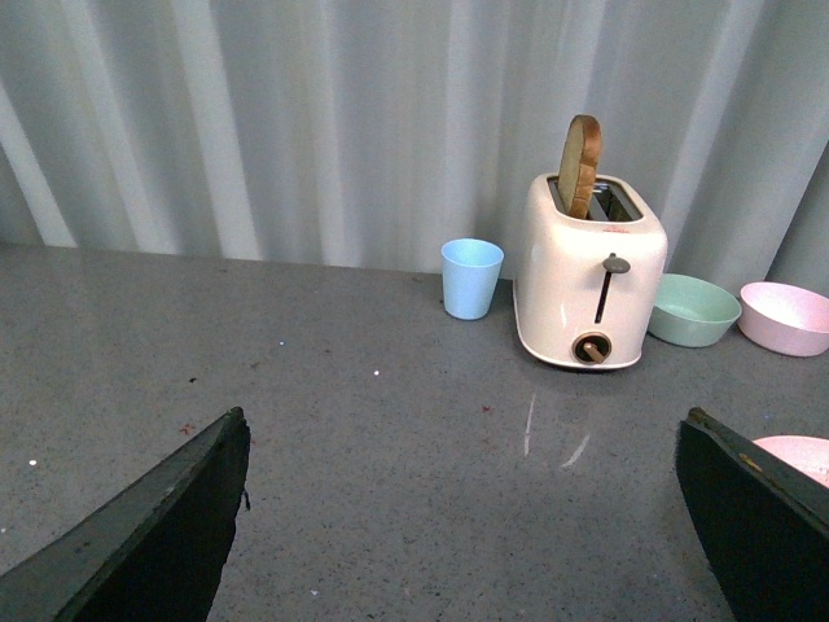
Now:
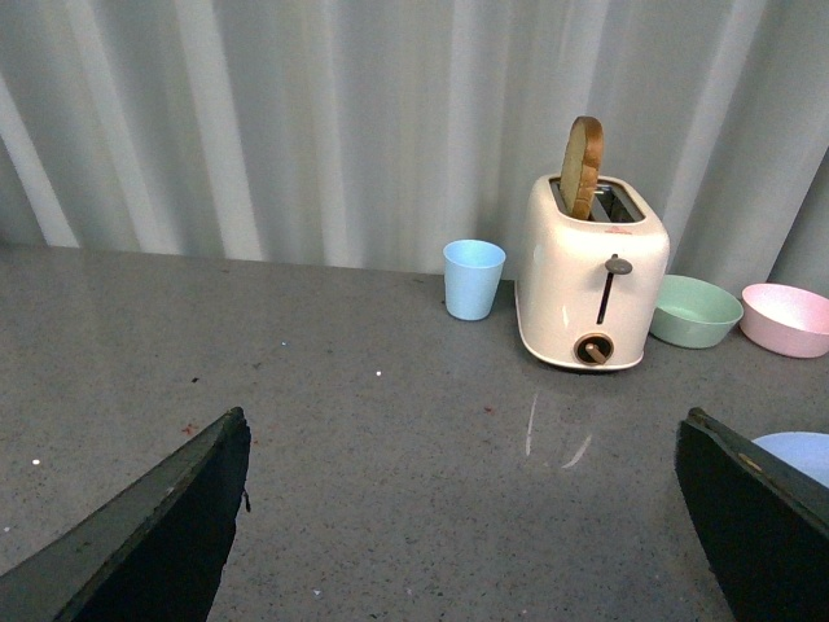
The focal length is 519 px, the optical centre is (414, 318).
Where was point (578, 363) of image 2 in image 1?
[576, 362]
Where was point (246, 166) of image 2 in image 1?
[244, 165]
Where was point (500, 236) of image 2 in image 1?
[498, 235]
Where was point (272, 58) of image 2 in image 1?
[269, 58]
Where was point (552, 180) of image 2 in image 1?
[550, 179]
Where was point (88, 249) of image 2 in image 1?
[85, 249]
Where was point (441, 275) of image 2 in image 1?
[439, 274]
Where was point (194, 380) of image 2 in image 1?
[192, 380]
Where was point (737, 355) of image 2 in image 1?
[735, 354]
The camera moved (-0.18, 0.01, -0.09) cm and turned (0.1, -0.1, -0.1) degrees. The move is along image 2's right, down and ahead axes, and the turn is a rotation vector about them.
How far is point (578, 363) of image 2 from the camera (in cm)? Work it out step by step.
Match in image 1: (576, 362)
Lens distortion: small
Corrected for the turn = (576, 362) rotated by (-0.1, 0.1, 0.1) degrees = (577, 363)
Parallax in x = 577 - 578 = -1 px, too small to triangulate
Depth ≈ 56.0 cm
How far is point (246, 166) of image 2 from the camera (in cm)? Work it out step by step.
Match in image 1: (244, 165)
Lens distortion: small
Corrected for the turn = (244, 165) rotated by (-0.1, 0.1, 0.1) degrees = (245, 166)
Parallax in x = 245 - 246 = -1 px, too small to triangulate
Depth ≈ 70.4 cm
